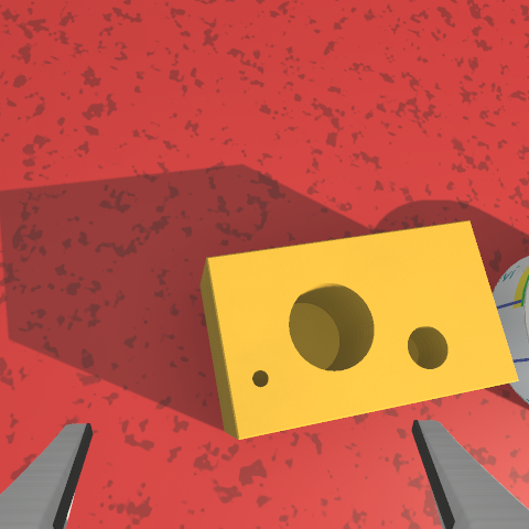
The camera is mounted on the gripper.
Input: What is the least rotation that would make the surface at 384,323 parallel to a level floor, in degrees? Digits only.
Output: 0
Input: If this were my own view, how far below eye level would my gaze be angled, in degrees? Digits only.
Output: 72
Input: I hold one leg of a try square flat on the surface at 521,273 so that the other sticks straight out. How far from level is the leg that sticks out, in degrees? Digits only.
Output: 0
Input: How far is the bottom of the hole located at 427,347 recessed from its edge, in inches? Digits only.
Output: 1
